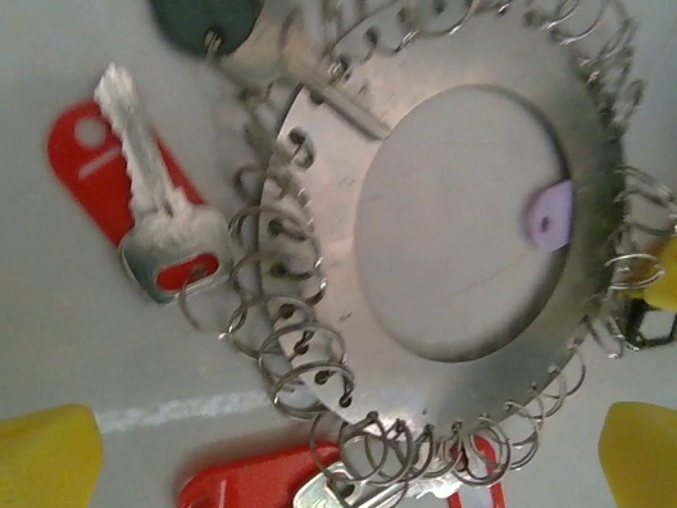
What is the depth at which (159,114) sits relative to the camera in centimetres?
11.3

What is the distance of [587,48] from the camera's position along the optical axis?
16.9 centimetres

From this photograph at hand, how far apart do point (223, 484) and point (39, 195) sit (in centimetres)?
8.6

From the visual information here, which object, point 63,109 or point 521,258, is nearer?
point 63,109

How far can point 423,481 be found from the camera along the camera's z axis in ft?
0.570

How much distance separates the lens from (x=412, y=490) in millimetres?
173

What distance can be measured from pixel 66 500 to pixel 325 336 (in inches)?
2.92

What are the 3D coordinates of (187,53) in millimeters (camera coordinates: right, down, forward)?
(-34, -45, 112)

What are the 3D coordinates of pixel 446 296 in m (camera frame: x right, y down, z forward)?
(0.035, 0.014, 0.163)

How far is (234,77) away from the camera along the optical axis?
11.8 centimetres

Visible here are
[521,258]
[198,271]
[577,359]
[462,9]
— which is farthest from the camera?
[577,359]

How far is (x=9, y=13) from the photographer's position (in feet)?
0.317

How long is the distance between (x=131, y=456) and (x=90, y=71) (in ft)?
0.300

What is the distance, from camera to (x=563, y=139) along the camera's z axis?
6.71 inches

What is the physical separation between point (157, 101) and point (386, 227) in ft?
0.229

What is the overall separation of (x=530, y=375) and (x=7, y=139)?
0.580 feet

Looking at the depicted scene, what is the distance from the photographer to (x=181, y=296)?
121 millimetres

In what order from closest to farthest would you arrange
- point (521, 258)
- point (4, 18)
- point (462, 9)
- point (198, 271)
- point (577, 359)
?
point (4, 18)
point (198, 271)
point (462, 9)
point (521, 258)
point (577, 359)

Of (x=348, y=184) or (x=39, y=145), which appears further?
(x=348, y=184)

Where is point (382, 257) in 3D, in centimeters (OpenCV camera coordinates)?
(1.3, 0.1, 14.8)

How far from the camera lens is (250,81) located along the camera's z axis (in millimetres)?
120

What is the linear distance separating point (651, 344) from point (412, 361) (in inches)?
5.09

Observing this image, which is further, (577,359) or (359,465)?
(577,359)
